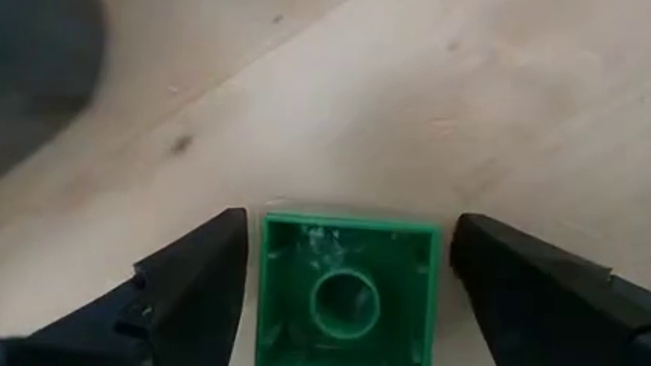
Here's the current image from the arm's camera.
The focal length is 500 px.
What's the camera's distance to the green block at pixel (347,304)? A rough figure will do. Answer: 10 centimeters.
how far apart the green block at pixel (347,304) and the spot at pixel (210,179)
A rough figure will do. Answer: 4 centimeters.
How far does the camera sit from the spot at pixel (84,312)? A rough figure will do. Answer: 7 centimeters.
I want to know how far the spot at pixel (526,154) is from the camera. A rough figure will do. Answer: 10 centimeters.
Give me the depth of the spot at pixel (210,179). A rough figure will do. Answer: 11 centimeters.
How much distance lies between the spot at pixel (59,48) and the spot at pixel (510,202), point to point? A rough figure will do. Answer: 10 centimeters.
